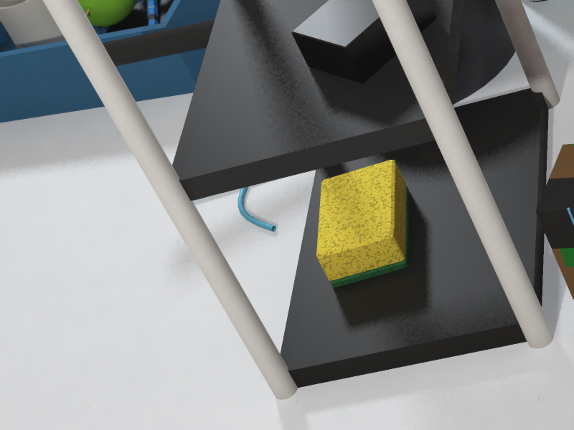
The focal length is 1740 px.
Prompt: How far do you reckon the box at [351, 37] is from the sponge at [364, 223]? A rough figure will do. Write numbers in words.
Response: Nineteen centimetres

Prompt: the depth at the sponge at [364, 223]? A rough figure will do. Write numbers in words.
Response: One hundred twenty-six centimetres

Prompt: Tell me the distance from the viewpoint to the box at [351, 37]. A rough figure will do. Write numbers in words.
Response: One hundred eleven centimetres

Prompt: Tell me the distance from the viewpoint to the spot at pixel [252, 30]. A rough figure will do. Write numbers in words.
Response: One hundred twenty-three centimetres

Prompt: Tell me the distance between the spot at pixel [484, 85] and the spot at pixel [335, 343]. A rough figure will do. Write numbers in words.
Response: Thirty-one centimetres

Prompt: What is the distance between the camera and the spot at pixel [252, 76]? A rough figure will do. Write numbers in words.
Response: One hundred nineteen centimetres

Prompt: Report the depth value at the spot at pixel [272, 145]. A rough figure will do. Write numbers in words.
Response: One hundred eleven centimetres

